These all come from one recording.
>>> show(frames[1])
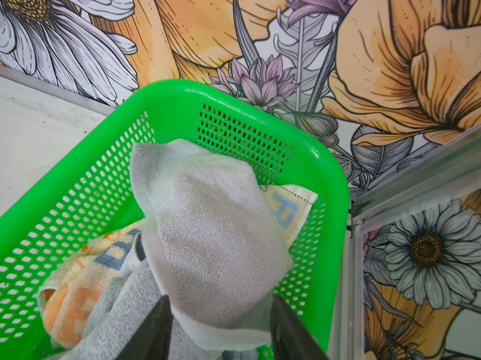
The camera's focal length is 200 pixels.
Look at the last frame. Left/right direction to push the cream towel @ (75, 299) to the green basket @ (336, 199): right.
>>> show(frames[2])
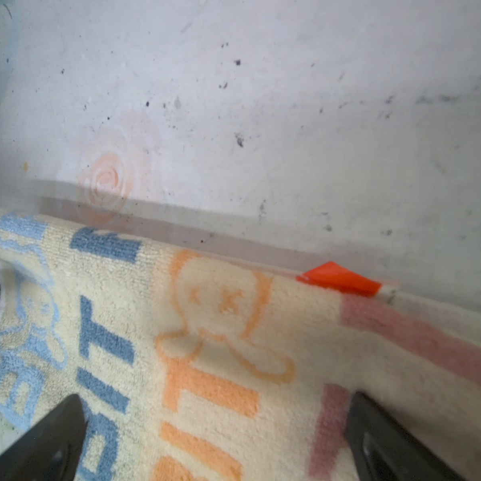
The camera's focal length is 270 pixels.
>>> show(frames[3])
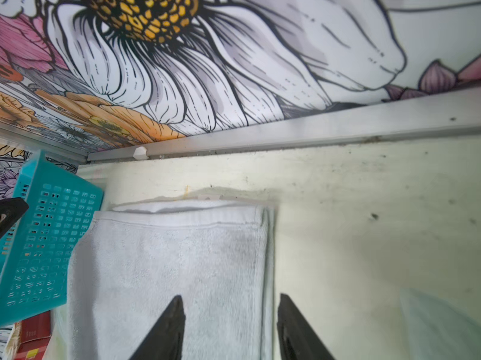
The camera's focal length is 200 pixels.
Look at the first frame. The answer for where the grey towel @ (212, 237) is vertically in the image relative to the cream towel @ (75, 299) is up.
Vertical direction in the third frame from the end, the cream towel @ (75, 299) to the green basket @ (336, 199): up.
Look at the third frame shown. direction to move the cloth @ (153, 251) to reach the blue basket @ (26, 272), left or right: left
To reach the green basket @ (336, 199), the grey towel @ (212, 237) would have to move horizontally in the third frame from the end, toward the right.
